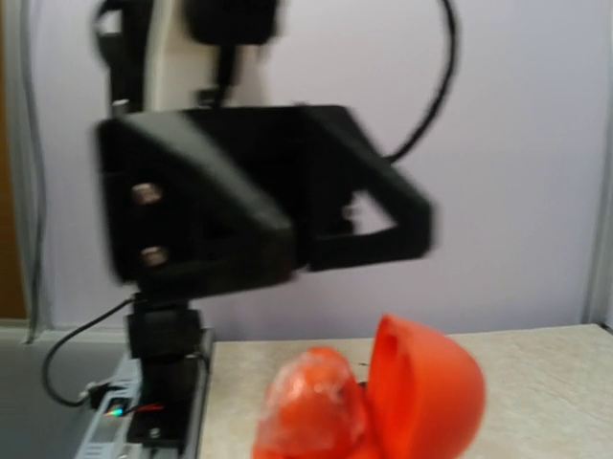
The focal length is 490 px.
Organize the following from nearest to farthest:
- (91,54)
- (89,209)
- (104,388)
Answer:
(104,388), (91,54), (89,209)

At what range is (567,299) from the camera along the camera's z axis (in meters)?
0.888

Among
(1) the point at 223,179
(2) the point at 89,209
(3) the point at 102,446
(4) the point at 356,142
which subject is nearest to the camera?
(1) the point at 223,179

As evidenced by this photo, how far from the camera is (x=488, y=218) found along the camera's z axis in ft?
2.708

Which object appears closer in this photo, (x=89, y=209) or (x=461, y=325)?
(x=89, y=209)

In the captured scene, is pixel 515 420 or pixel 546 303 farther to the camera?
pixel 546 303

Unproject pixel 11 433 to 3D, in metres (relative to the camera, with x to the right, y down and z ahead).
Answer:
(-0.341, 0.240, 0.498)

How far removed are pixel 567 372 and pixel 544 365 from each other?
0.037 metres

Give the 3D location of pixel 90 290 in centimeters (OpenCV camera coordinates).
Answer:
(-35.7, 10.2, 78.4)

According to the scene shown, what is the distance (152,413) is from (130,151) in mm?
484

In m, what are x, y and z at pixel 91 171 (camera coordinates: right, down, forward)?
(-0.334, -0.092, 0.737)

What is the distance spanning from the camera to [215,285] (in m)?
0.135

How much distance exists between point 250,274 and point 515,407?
593mm

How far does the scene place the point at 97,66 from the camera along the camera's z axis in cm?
69.6

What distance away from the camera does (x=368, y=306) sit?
0.839 m

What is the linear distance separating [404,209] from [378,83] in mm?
655

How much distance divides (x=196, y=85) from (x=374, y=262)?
0.098 metres

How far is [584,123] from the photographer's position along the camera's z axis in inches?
31.75

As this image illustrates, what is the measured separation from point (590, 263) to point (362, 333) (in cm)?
47.6

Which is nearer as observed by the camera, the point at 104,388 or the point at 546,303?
the point at 104,388

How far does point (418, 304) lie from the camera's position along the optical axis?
84.8cm

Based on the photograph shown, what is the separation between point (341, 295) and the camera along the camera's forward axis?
0.830 meters

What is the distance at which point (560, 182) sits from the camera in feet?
2.713
